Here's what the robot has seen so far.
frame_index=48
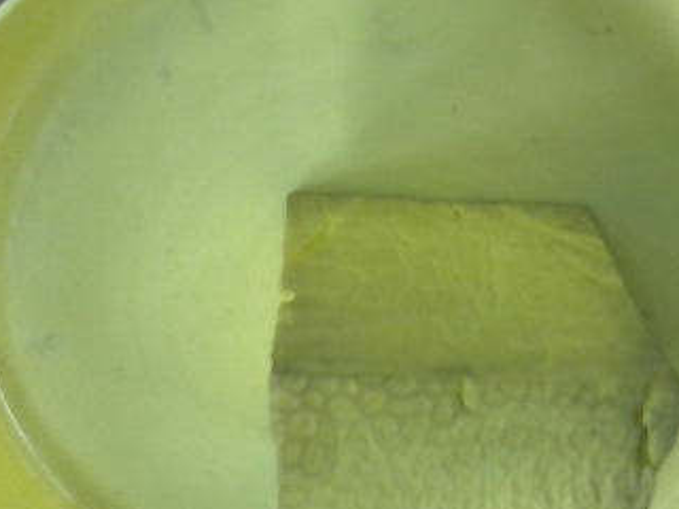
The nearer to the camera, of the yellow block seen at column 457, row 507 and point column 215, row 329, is the yellow block seen at column 457, row 507.
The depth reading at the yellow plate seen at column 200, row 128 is 18.1 cm.
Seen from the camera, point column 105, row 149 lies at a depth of 18.2 cm.
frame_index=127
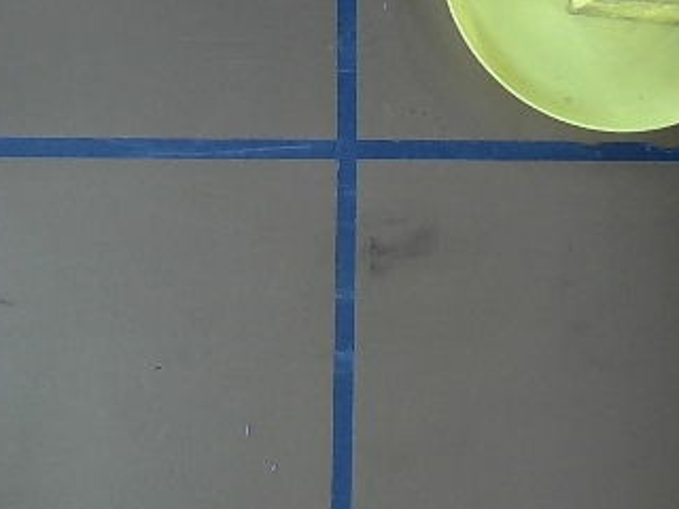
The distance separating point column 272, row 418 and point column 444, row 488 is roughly 9.4 cm.
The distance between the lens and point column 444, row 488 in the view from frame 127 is 50.9 cm.
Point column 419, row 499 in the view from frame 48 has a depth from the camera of 14.4 cm.
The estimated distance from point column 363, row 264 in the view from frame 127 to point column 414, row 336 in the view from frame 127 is 4.5 cm.
